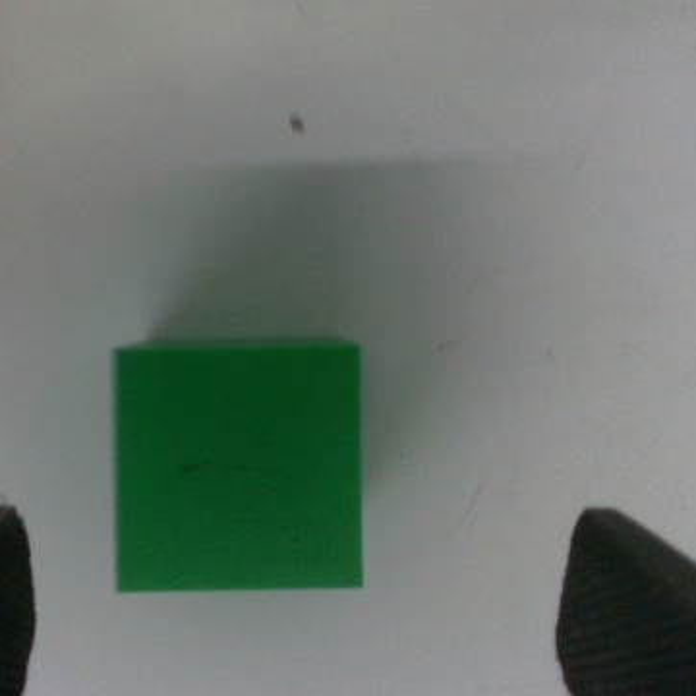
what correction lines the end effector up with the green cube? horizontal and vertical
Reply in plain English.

Needs 0.8 centimeters left and 0.0 centimeters up to point at the green cube.

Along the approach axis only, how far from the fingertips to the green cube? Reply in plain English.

5.6 centimeters.

